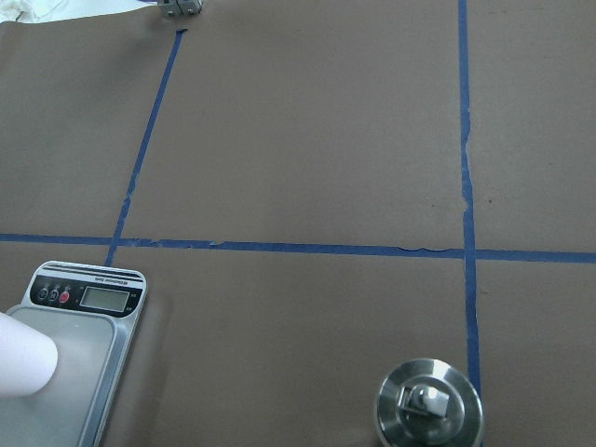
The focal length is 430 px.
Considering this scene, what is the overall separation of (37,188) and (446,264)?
52.2cm

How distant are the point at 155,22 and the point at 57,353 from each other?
502mm

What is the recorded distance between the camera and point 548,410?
1.135 feet

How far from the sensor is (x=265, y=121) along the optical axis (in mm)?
537

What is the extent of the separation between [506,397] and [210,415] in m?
0.26

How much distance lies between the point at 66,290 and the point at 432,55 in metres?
0.50

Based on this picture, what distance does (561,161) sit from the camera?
432 millimetres

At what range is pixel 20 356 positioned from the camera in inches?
14.66

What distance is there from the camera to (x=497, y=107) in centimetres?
47.4

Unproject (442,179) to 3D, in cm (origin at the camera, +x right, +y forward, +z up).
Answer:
(15.1, 45.2, 4.5)

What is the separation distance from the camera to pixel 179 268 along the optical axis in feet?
1.55

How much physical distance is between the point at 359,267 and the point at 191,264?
0.604 ft

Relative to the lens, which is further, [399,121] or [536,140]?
[399,121]

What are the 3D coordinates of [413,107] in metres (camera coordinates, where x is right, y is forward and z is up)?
(0.133, 0.498, 0.133)

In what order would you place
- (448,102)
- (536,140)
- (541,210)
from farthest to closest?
1. (448,102)
2. (536,140)
3. (541,210)

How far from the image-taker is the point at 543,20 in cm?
51.1

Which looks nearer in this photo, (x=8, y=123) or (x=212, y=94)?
(x=212, y=94)

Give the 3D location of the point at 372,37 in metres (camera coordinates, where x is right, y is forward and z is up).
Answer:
(0.094, 0.558, 0.239)

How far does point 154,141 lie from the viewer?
0.56 meters

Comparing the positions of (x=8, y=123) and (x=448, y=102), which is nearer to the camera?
(x=448, y=102)

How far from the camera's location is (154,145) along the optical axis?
0.56 m

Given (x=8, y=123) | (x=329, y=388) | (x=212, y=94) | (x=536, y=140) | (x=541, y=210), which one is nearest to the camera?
(x=329, y=388)

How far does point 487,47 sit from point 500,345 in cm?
34.7
